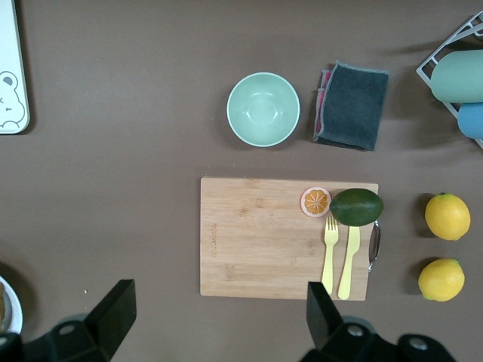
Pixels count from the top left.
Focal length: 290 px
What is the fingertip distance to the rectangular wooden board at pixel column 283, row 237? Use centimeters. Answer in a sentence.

Measured from the fingertips, the rectangular wooden board at pixel column 283, row 237 is 40.9 centimeters away.

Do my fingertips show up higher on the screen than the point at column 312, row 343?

Yes.

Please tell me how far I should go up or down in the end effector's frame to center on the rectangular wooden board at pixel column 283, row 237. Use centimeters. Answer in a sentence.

For the arm to point straight at the rectangular wooden board at pixel column 283, row 237, its up/down shift in the gripper's own frame is 9.3 centimeters down.

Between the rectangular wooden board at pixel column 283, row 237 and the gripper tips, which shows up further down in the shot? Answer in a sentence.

The gripper tips are further down in the shot.

